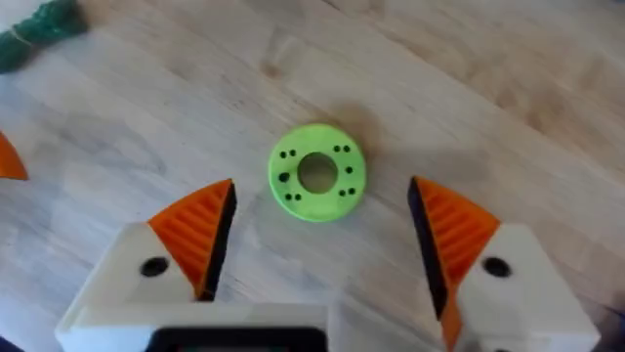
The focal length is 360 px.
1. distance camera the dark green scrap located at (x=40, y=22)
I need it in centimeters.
About 32.6 cm.
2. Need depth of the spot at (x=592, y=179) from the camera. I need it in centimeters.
33.1 cm.
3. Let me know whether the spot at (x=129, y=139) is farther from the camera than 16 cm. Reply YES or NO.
YES
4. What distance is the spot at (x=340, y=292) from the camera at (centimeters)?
Depth: 34.0 cm.
